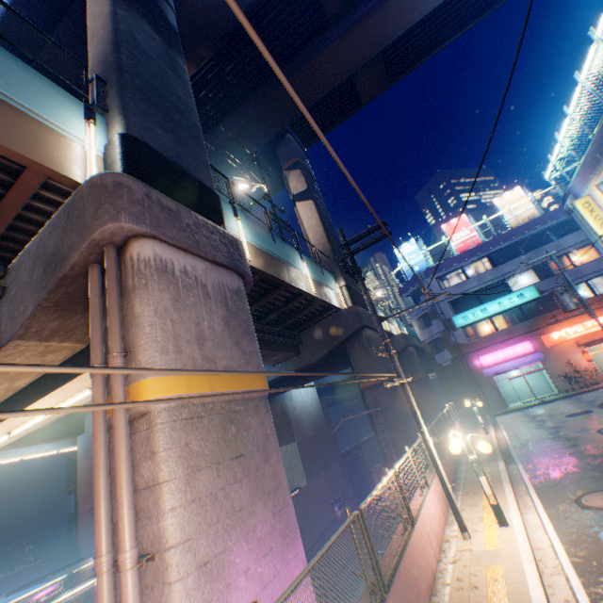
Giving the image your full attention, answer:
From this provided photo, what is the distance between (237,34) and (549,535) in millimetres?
26199

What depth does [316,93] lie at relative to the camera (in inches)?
835

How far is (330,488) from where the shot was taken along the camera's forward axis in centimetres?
2466

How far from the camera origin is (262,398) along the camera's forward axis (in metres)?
6.88

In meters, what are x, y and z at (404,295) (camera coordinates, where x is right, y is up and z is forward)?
(12.59, 0.75, 36.78)

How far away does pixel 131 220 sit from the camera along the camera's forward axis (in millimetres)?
5668

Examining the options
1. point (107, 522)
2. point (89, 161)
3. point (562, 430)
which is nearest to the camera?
point (107, 522)

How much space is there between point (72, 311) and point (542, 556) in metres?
11.4

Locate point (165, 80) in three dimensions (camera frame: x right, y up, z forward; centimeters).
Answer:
(-436, 707, 965)

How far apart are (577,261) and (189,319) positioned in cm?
3610

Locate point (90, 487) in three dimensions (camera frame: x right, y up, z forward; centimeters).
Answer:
(-1411, -1247, 2020)

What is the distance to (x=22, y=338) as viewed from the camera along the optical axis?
6.31 metres

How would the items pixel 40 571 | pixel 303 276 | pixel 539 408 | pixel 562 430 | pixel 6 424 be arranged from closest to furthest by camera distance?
1. pixel 6 424
2. pixel 303 276
3. pixel 562 430
4. pixel 40 571
5. pixel 539 408

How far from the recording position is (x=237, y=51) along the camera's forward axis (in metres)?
19.0

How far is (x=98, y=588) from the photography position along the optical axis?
395 cm

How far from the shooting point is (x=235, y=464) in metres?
5.40

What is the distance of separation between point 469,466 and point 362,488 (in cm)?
2416

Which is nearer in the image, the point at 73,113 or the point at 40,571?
the point at 73,113

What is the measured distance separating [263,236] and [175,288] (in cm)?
716

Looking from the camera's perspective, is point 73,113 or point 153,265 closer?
point 153,265

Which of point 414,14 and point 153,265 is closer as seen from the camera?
point 153,265

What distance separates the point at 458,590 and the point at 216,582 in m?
4.96

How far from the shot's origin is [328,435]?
28.1 m
